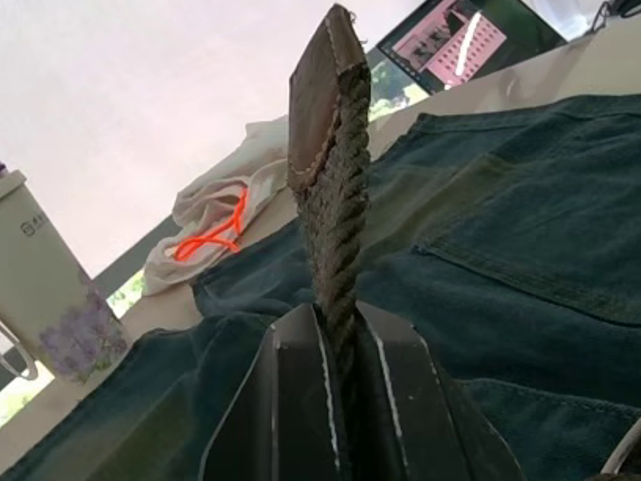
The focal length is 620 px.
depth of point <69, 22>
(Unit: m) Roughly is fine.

0.82 m

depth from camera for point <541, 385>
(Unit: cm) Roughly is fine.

22 cm

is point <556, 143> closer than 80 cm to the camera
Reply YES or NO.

YES

